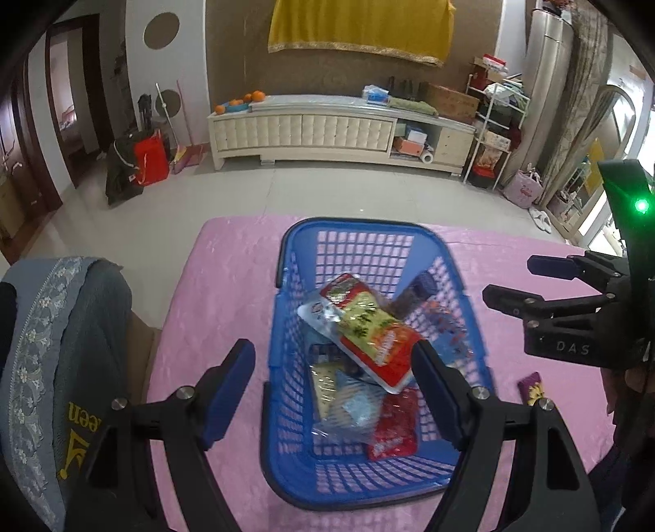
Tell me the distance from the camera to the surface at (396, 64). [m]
1.15 metres

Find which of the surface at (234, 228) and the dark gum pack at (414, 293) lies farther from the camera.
The surface at (234, 228)

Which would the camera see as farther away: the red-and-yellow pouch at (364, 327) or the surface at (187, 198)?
The surface at (187, 198)

